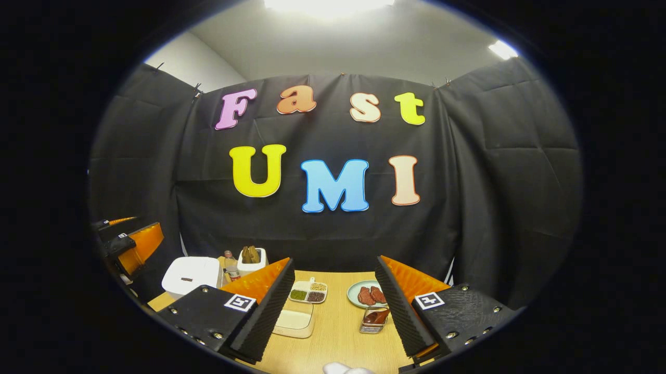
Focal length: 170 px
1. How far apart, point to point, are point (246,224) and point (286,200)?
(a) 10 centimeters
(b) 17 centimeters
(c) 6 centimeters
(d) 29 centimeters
(d) 29 centimeters
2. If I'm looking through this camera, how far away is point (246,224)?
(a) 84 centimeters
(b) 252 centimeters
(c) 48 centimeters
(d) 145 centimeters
(a) 84 centimeters
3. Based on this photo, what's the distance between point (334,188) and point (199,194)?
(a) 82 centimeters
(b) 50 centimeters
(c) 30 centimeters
(a) 82 centimeters
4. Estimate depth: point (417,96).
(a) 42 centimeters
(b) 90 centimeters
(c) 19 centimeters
(b) 90 centimeters
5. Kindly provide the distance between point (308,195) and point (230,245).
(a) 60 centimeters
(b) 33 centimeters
(a) 60 centimeters
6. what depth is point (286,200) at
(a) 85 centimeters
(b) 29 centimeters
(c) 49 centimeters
(a) 85 centimeters
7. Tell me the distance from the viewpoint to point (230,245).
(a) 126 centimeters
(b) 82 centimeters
(b) 82 centimeters
